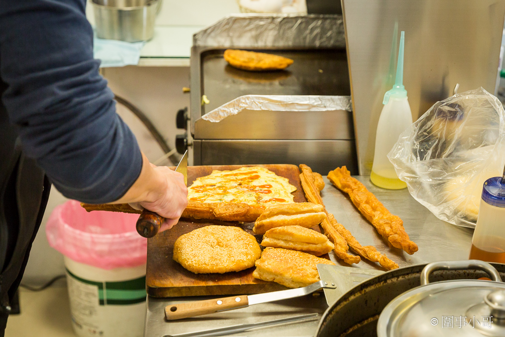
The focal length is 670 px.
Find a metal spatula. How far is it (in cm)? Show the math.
Pixel: (238, 301)
Edges: (164, 314), (336, 285)
Size in pixels = sqrt((336 - 164)^2 + (314 - 285)^2) = 174 px
Real size ≈ 23.2 cm
Distance from the camera = focal length * real size / size in pixels = 670 * 23.2 / 174 = 89.3 cm
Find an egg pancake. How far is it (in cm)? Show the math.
Pixel: (242, 187)
Edges: (188, 187), (296, 187)
Size in pixels = 296 - 188 = 108 px
Real size ≈ 18.5 cm
Distance from the camera = focal length * real size / size in pixels = 670 * 18.5 / 108 = 114.8 cm
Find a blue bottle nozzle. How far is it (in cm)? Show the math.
Pixel: (399, 75)
Edges: (386, 103), (404, 31)
Size in pixels = sqrt((404 - 386)^2 + (103 - 31)^2) = 74 px
Real size ≈ 12.6 cm
Distance from the camera = focal length * real size / size in pixels = 670 * 12.6 / 74 = 114.1 cm
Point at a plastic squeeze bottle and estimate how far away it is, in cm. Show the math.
Pixel: (391, 128)
Edges: (382, 187), (403, 31)
Size in pixels = sqrt((403 - 382)^2 + (187 - 31)^2) = 157 px
Real size ≈ 27.3 cm
Distance from the camera = focal length * real size / size in pixels = 670 * 27.3 / 157 = 116.5 cm
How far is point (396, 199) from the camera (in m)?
1.159
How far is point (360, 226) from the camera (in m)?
1.071
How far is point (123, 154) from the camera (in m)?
0.792
